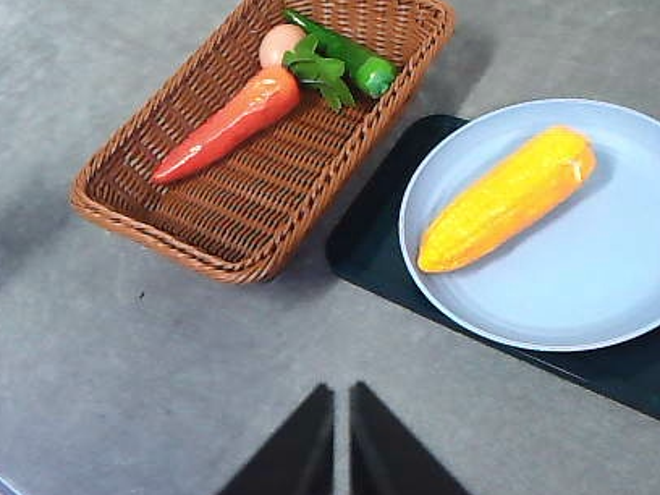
Who is nearer to the camera, the brown wicker basket at pixel <219, 207> or the yellow-orange corn at pixel <507, 198>? Looks like the yellow-orange corn.
Could you tell me whether the yellow-orange corn at pixel <507, 198> would fit into a gap 0.099 metres wide? yes
how far is the blue plate at pixel <615, 264> from the yellow-orange corn at pixel <507, 198> in real life About 0.079 metres, straight-line.
